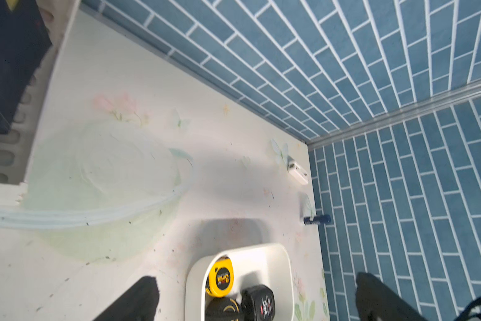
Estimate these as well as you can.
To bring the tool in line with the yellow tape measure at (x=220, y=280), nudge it left.
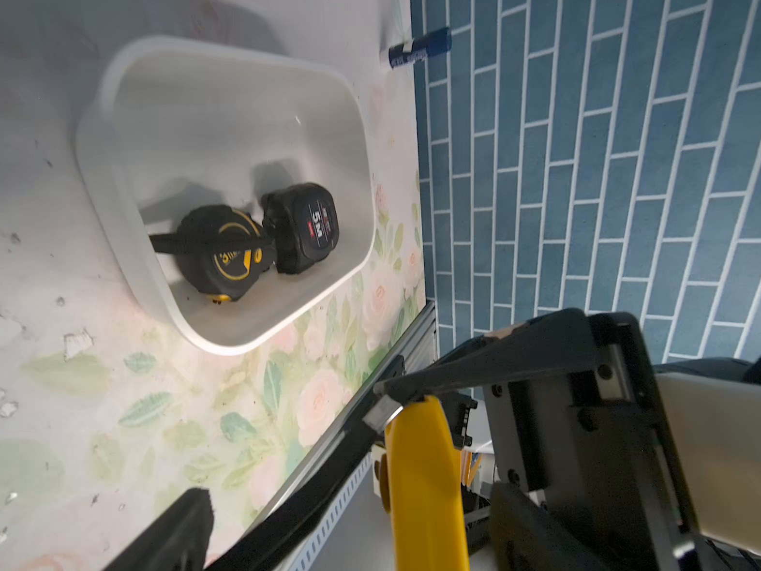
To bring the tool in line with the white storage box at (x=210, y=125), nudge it left.
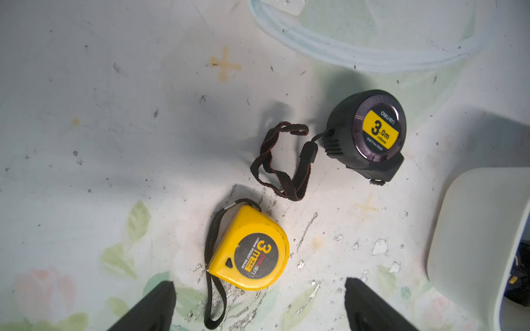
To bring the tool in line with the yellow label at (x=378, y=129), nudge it right.
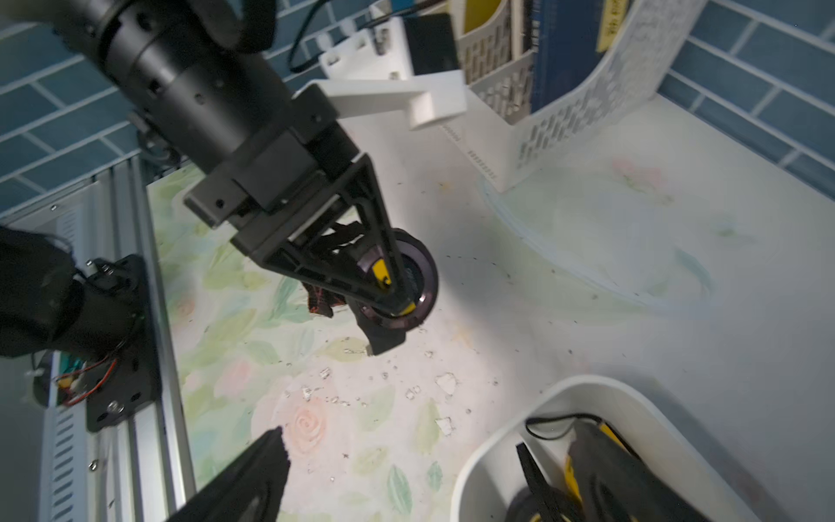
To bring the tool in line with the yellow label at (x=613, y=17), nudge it right.
